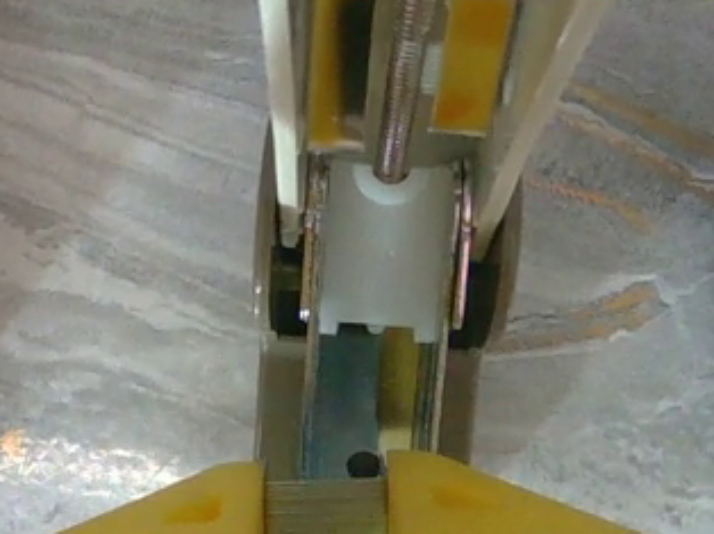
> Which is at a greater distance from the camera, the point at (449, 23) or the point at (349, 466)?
point at (349, 466)
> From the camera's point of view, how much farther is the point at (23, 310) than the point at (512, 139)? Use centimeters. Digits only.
4.5
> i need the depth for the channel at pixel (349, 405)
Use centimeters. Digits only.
10.4
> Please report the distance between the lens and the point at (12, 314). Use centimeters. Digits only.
11.8
